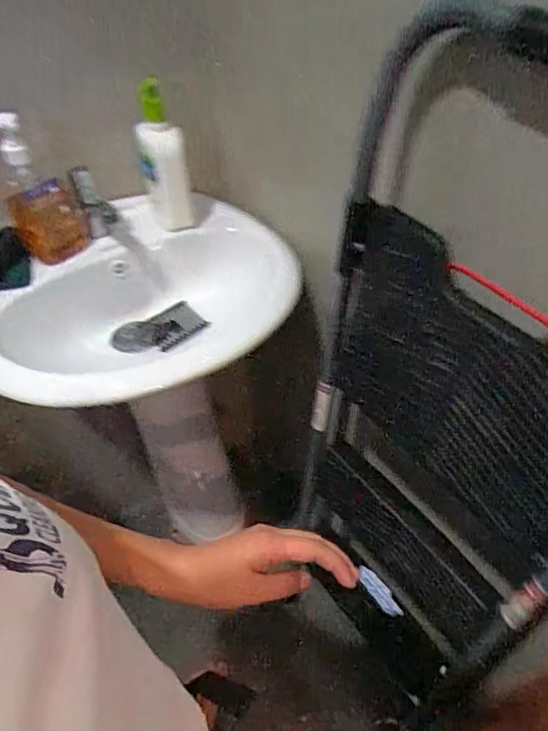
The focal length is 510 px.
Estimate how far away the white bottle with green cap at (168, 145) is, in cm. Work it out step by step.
Edge pixels: (149, 77), (174, 232)
Actual size ≈ 23.6 cm
Apparent size = √((174 - 149)² + (232 - 77)²) = 157 px
Distance from the camera = focal length · actual size / apparent size = 510 · 23.6 / 157 = 76.7 cm
